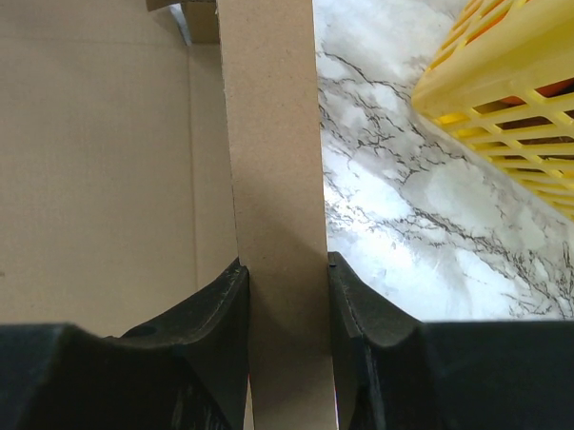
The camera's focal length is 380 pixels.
<question>Forward distance along the approach axis, fingertips to the yellow basket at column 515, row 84, in centimetres? Round it. Leave out the unit.</question>
<answer>4</answer>
<question>Relative to the hand, does the yellow basket fall on the left or right?</question>
<answer>right</answer>
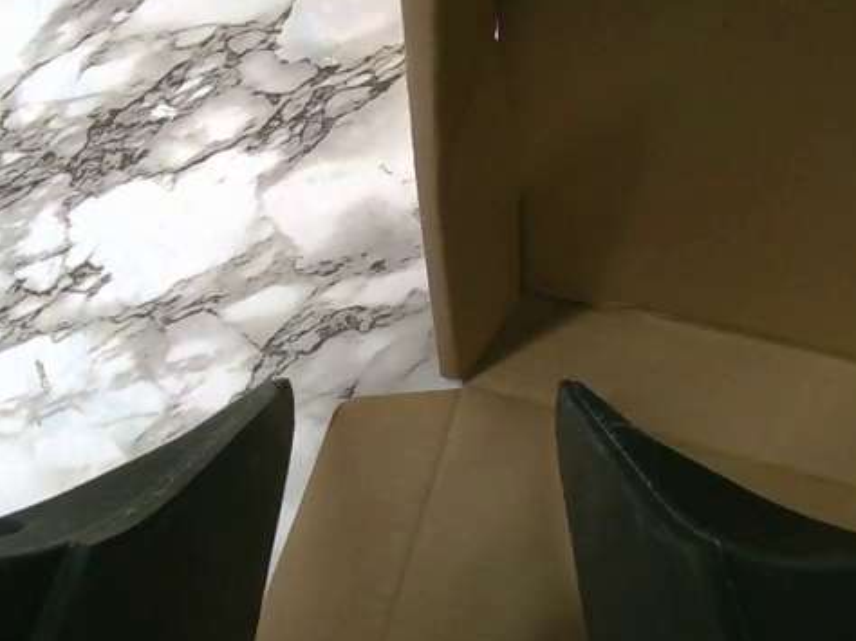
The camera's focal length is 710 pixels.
<question>Forward distance along the approach axis, fingertips to the box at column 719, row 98, in centimetres? Round it. Leave out the unit.</question>
<answer>2</answer>
<question>Relative to the hand, does the box fall on the left or right?</question>
<answer>right</answer>
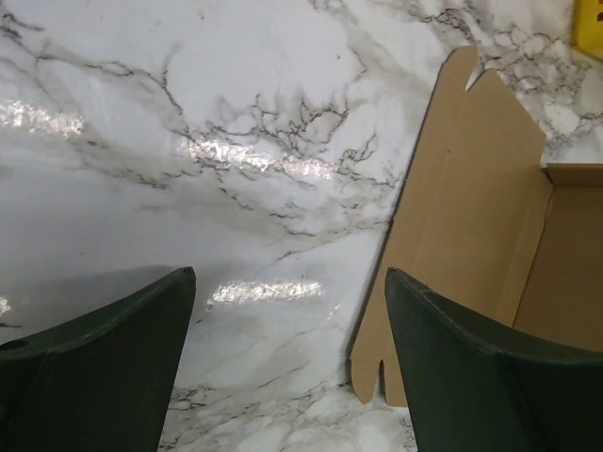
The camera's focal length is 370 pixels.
<question>Forward distance along the approach axis, fingertips to the box at column 499, row 231, in centimetres? Round it. Leave out the unit.</question>
<answer>11</answer>
<question>Relative to the hand, does the yellow basket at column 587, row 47 fall on the left or right?</question>
<answer>right</answer>
